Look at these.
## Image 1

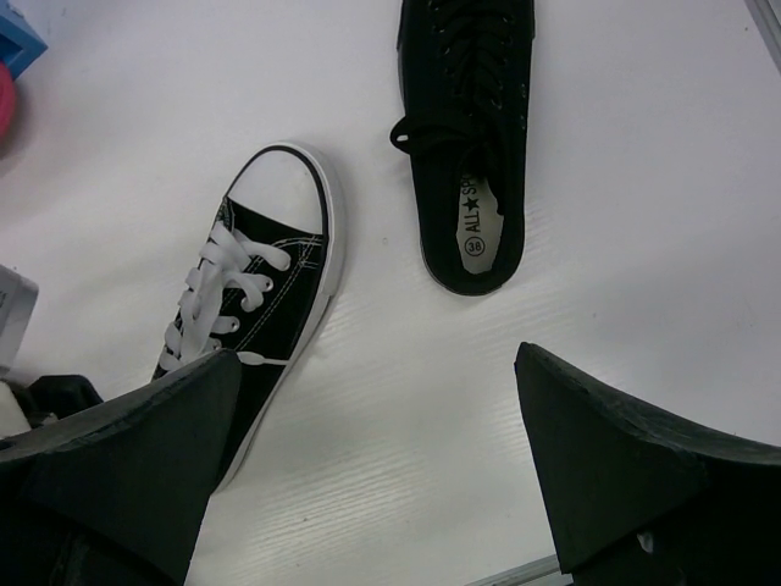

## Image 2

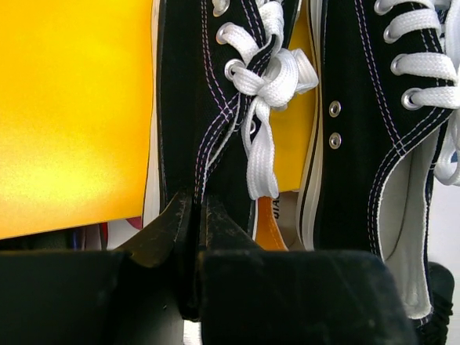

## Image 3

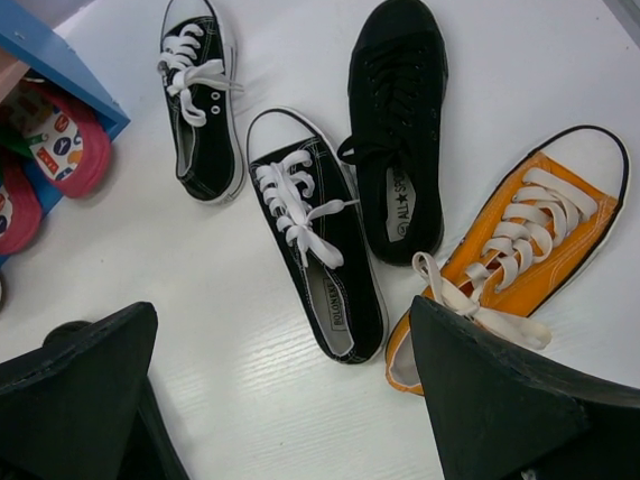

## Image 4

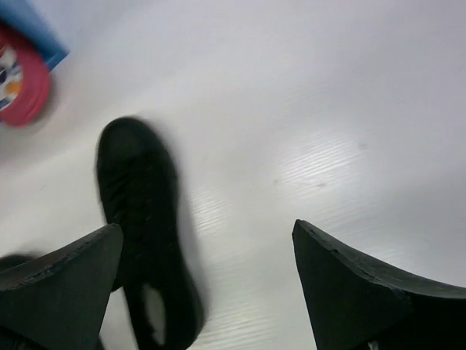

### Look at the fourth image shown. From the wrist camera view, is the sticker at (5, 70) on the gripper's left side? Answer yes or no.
yes

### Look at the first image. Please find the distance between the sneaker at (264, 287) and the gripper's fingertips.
16.3cm away.

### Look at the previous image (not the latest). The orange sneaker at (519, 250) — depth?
Somewhere near 30.2cm.

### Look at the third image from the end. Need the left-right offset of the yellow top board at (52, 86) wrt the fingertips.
Should be 8.3cm to the left.

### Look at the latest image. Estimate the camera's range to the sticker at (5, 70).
The depth is 34.6cm.

